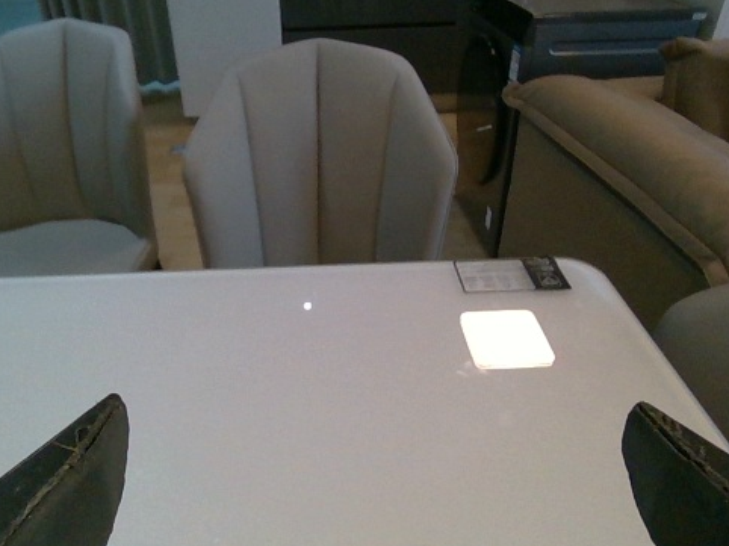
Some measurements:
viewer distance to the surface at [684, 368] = 26.6 in
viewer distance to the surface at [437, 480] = 21.0 in
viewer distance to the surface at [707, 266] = 41.4 in
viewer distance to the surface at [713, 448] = 3.5 in
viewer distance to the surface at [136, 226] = 54.6 in
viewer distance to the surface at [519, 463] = 21.7 in
